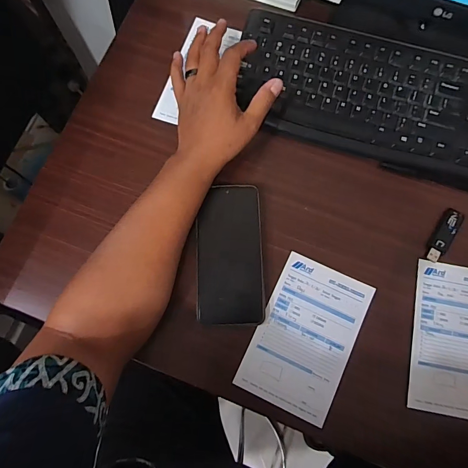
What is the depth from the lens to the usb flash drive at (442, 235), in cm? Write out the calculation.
Edges: (456, 210), (429, 261)
Actual size parallel to the image plane ≈ 6.8 cm
Apparent size = √((456 − 429)² + (261 − 210)²) = 58 px
Focal length ≈ 350 px
Distance from the camera = focal length × actual size ÷ apparent size = 350 × 6.8 ÷ 58 = 41.0 cm
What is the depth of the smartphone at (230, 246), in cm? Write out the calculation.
Edges: (230, 184), (230, 325)
Actual size parallel to the image plane ≈ 16.6 cm
Apparent size = 325 − 184 = 141 px
Distance from the camera = focal length × actual size ÷ apparent size = 350 × 16.6 ÷ 141 = 41.2 cm
